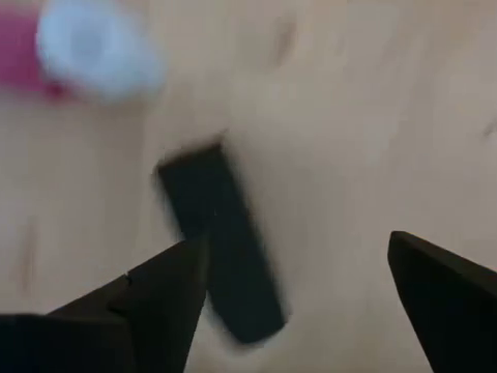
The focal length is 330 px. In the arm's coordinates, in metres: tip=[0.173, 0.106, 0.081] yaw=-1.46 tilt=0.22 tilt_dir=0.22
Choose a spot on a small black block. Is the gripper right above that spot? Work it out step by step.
Small black block: at (217, 244)
Going straight down, the gripper lands at: (288, 200)
Offset right in the image ≈ -0.039 m
Offset up in the image ≈ -0.024 m
Image right, in the arm's axes = (cos(yaw), sin(yaw)) = (cos(-1.46), sin(-1.46)) = (0.111, -0.994)
Image up, in the arm's axes = (-sin(yaw), cos(yaw)) = (0.994, 0.111)
Move = offset right · image right + offset up · image up = -0.039 · (0.111, -0.994) + (-0.024) · (0.994, 0.111) = (-0.028, 0.036) m
Target = tip + move = (0.173, 0.106) + (-0.028, 0.036) = (0.145, 0.142) m
Length of the move = √((-0.028)² + 0.036²) = 0.046 m
Lined up (within 0.02 m)? 0.046 ≥ 0.02, so no
